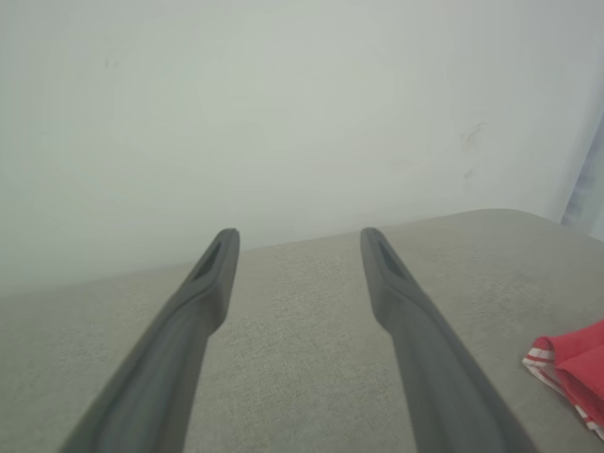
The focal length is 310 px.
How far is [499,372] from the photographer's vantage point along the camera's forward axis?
0.827 feet

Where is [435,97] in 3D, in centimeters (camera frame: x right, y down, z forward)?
(28.3, -27.4, 63.2)

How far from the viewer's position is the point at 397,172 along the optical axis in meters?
0.677

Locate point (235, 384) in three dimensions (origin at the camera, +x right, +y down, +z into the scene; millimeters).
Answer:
(-52, 125, 246)

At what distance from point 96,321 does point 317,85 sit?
47.6cm

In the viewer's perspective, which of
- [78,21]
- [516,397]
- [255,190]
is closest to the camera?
[516,397]

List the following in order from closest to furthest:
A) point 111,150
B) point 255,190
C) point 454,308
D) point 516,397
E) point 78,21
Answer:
1. point 516,397
2. point 454,308
3. point 78,21
4. point 111,150
5. point 255,190

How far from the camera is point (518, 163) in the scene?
2.640 ft

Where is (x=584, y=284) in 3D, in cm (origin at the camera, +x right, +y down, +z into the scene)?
(35.1, 7.2, 36.5)

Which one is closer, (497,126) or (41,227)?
(41,227)

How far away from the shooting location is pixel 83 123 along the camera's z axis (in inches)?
17.48

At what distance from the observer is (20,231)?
474mm

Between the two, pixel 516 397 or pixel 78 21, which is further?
pixel 78 21

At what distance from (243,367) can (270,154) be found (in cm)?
39.0

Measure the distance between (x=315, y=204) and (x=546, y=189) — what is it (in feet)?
2.517

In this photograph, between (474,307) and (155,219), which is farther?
(155,219)

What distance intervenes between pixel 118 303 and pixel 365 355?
0.269 m

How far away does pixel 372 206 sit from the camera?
27.24 inches

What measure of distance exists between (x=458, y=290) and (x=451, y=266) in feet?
0.177

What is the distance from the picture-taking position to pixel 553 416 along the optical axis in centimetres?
22.1

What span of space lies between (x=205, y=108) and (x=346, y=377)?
43.9 centimetres

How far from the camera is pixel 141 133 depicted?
47.5 centimetres

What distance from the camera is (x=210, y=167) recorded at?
532mm
